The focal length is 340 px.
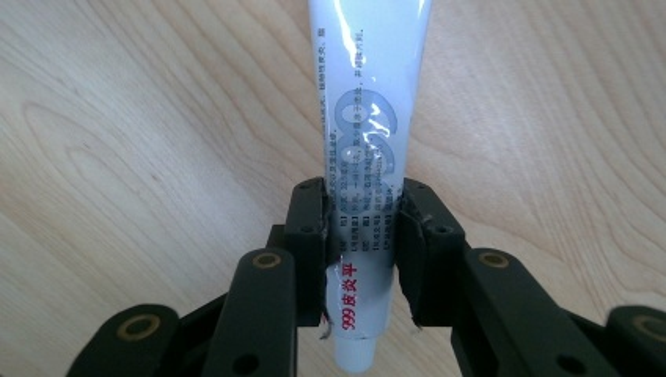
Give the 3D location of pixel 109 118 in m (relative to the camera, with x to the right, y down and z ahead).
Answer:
(-0.087, -0.027, 0.132)

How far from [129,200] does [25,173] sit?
0.043 m

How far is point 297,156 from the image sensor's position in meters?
0.135

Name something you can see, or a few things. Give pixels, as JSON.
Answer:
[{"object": "tube", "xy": [366, 118]}]

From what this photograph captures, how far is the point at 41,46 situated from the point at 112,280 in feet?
0.326

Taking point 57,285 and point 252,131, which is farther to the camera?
point 57,285

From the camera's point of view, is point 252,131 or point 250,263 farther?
point 252,131

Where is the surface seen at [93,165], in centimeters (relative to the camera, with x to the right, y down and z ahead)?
(-9.8, -0.9, 13.8)

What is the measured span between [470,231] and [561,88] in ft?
0.209

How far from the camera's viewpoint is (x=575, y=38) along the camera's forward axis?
120 mm

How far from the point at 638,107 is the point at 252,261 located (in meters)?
0.149

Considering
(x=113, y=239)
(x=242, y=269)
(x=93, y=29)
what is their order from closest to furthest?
1. (x=242, y=269)
2. (x=93, y=29)
3. (x=113, y=239)

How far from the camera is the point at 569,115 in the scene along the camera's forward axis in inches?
5.03

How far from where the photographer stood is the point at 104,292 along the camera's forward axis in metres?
0.157

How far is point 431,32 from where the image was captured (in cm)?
12.0

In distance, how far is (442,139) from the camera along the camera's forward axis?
0.432ft

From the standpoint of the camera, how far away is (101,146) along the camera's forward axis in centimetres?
13.6

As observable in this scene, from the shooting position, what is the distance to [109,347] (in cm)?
5.3
